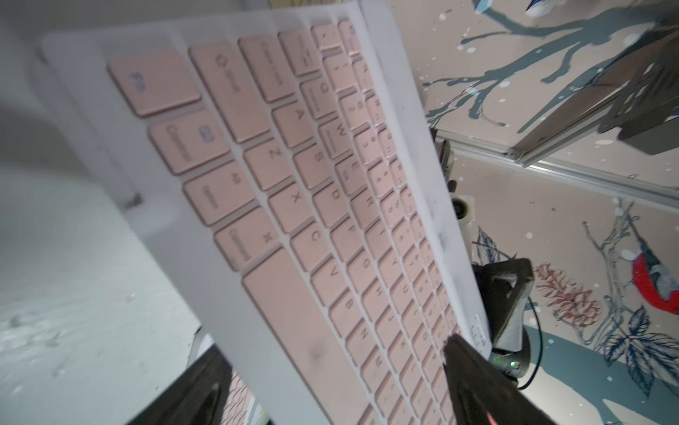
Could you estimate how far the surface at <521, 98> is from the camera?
Approx. 20.3 in.

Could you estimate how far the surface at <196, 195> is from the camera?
Approx. 2.6 in.

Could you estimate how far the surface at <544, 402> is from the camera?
Approx. 23.2 in.

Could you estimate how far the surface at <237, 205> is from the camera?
Approx. 2.9 in.

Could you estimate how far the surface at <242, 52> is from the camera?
Approx. 3.0 in.

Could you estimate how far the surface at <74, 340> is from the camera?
Approx. 3.9 in.

